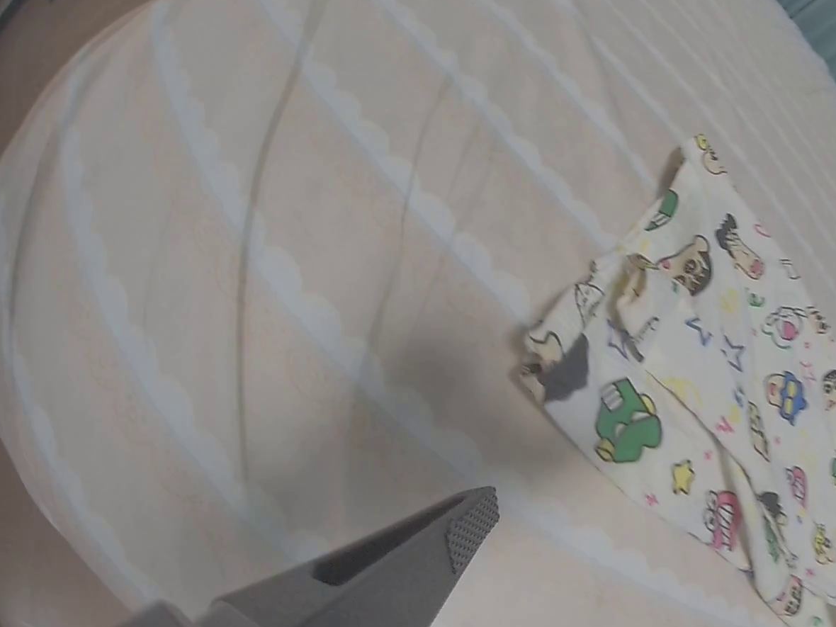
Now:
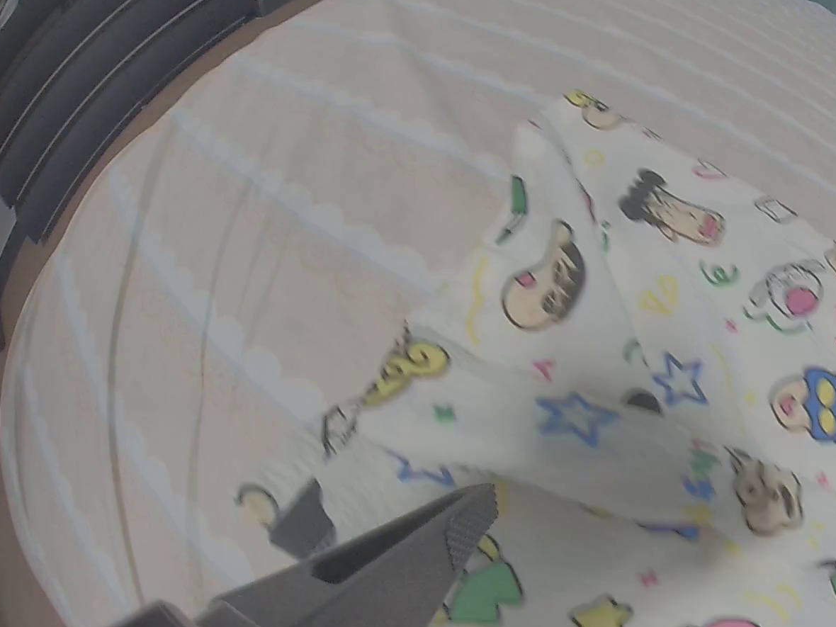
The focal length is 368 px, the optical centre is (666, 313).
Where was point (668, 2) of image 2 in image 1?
[751, 63]
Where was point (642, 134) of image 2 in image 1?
[730, 187]
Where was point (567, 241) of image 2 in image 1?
[704, 250]
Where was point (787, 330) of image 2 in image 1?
[779, 346]
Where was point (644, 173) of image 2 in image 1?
[729, 217]
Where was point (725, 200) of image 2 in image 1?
[765, 252]
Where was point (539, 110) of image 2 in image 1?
[670, 135]
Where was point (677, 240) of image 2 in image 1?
[738, 269]
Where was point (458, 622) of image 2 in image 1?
[613, 460]
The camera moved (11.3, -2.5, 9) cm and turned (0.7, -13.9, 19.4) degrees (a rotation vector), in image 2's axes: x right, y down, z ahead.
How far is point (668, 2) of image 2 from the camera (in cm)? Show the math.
Match in image 1: (751, 63)
Lens distortion: too large to triangulate
Depth by eye ≈ 39.8 cm
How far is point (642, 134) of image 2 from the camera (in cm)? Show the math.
Match in image 1: (730, 187)
Lens distortion: too large to triangulate
Depth by eye ≈ 22.7 cm
